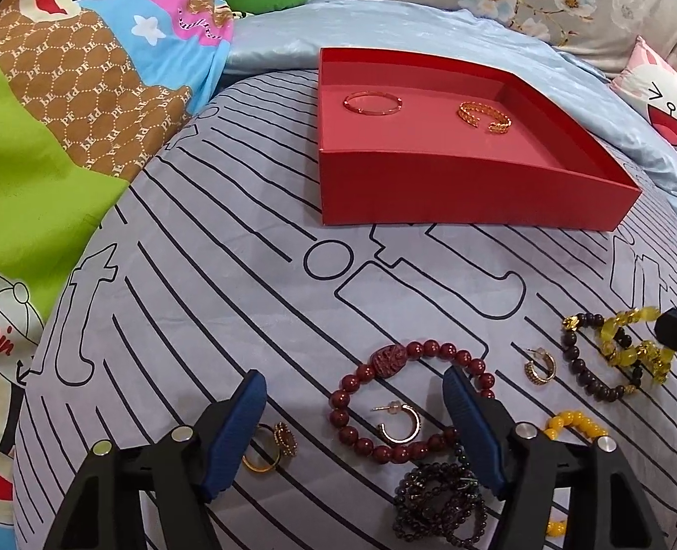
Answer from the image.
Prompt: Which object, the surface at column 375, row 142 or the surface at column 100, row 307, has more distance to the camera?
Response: The surface at column 375, row 142.

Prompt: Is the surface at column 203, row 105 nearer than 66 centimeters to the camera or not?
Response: Yes.

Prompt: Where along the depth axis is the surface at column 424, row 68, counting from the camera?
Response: Roughly 28.5 centimeters.

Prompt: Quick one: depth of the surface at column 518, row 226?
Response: Roughly 17.4 centimeters.

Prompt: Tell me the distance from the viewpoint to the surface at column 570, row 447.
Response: Roughly 5.7 centimeters.

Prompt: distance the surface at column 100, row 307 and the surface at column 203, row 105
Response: Roughly 28.4 centimeters.

